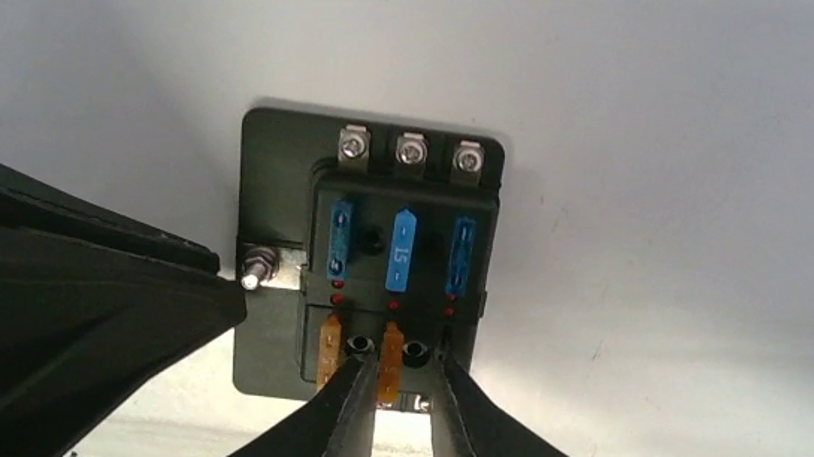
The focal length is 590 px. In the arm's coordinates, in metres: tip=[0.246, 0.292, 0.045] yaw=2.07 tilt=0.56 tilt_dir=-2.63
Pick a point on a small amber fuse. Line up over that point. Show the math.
Small amber fuse: pixel (390, 354)
Spot straight below the gripper: (392, 354)
Offset right in the image ≈ -0.001 m
Offset up in the image ≈ 0.000 m
Image right, in the arm's axes = (cos(yaw), sin(yaw)) = (cos(2.07), sin(2.07)) = (-0.479, 0.878)
Image up, in the arm's axes = (-sin(yaw), cos(yaw)) = (-0.878, -0.479)
Move = offset right × image right + offset up × image up = -0.001 × (-0.479, 0.878) + 0.000 × (-0.878, -0.479) = (0.000, -0.001) m
Target = tip + move = (0.246, 0.292) + (0.000, -0.001) = (0.246, 0.291) m
Length of the move = √(0.000² + (-0.001)²) = 0.001 m
Lined up before the move (within 0.02 m)? 0.001 < 0.02, so yes
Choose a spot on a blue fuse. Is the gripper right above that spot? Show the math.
Blue fuse: pixel (404, 226)
Spot straight below the gripper: (392, 354)
Offset right in the image ≈ 0.003 m
Offset up in the image ≈ 0.035 m
Image right, in the arm's axes = (cos(yaw), sin(yaw)) = (cos(2.07), sin(2.07)) = (-0.479, 0.878)
Image up, in the arm's axes = (-sin(yaw), cos(yaw)) = (-0.878, -0.479)
Move = offset right × image right + offset up × image up = 0.003 × (-0.479, 0.878) + 0.035 × (-0.878, -0.479) = (-0.032, -0.014) m
Target = tip + move = (0.246, 0.292) + (-0.032, -0.014) = (0.214, 0.278) m
Length of the move = √((-0.032)² + (-0.014)²) = 0.035 m
Lined up (within 0.02 m)? 0.035 ≥ 0.02, so no
